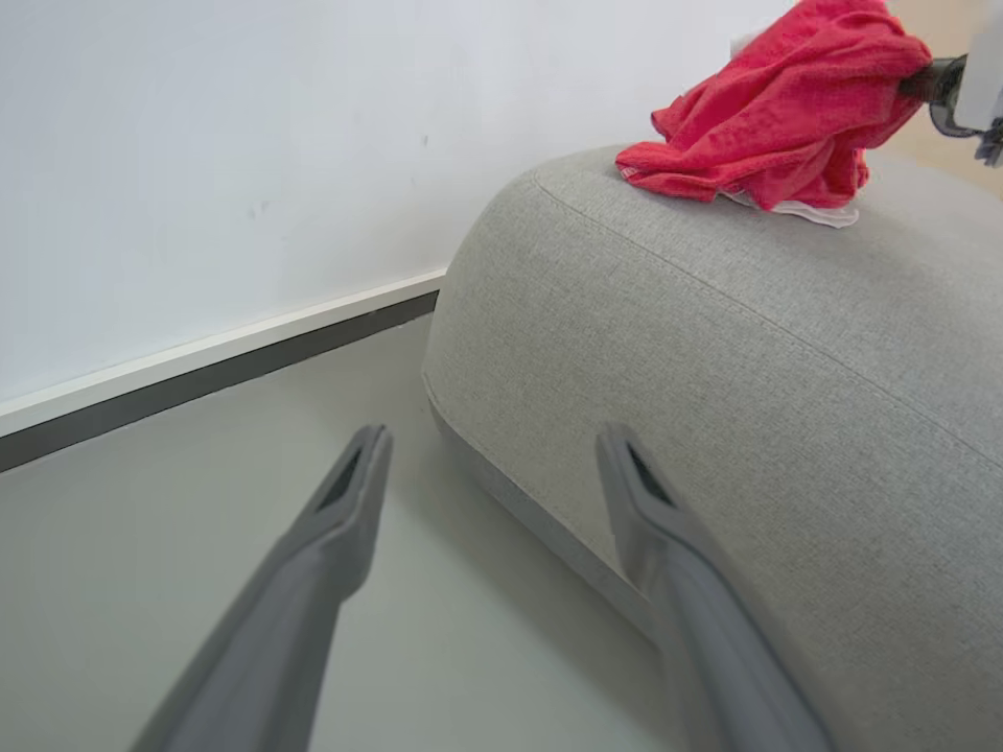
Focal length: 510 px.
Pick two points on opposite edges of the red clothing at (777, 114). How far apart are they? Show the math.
Physical span: about 12.6 cm
Edge pixels: (734, 58), (845, 203)
Span in the image = sqrt((845 - 734)^2 + (203 - 58)^2) = 183 px
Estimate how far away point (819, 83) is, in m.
0.30
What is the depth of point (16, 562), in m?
0.38
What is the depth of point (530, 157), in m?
0.73
